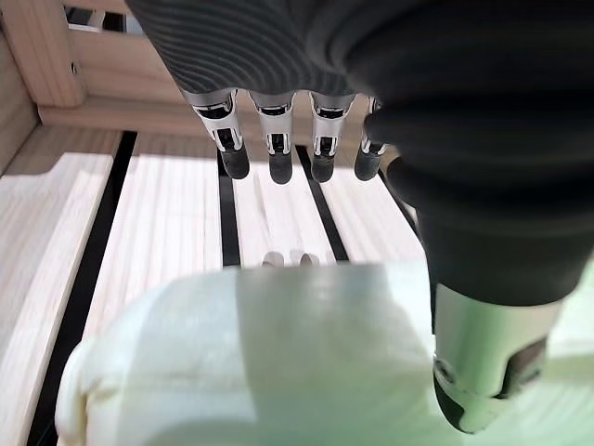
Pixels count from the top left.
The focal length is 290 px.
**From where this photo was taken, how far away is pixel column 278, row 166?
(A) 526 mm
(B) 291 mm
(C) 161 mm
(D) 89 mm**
(C)

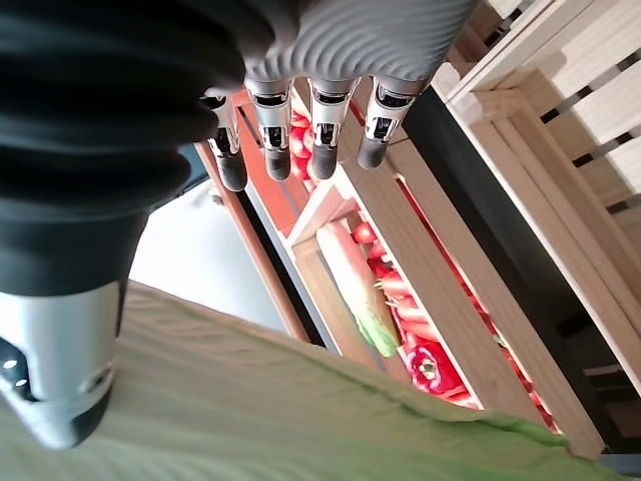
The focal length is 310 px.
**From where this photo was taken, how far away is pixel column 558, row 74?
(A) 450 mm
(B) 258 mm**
(A)

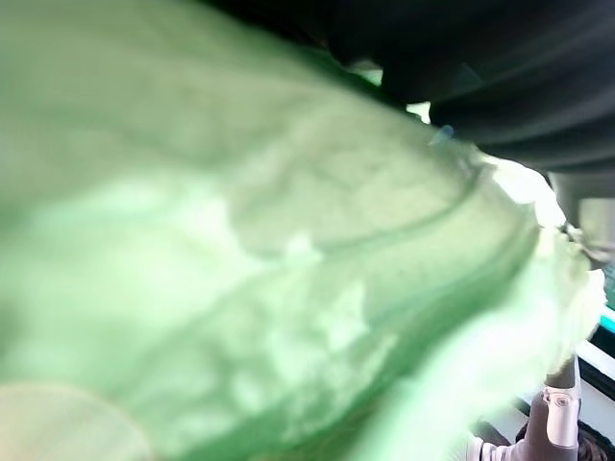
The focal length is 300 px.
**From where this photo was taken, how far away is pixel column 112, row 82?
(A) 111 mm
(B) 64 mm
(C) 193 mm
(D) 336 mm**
(B)

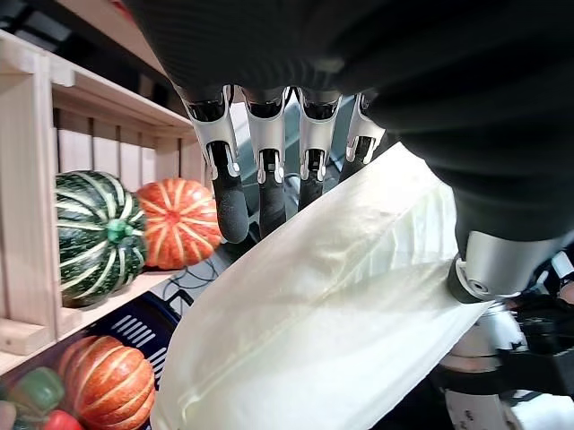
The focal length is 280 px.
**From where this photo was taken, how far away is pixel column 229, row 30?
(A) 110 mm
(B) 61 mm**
(B)

